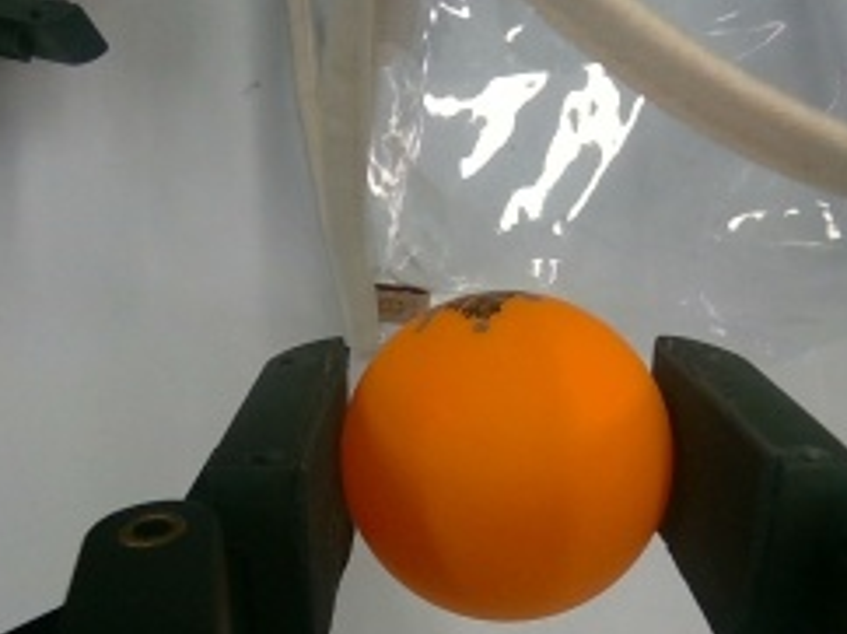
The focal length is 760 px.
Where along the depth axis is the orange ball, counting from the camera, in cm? Maybe 8.7 cm.
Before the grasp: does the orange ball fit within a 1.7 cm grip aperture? No
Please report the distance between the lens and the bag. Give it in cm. I'd estimate 30.6 cm.
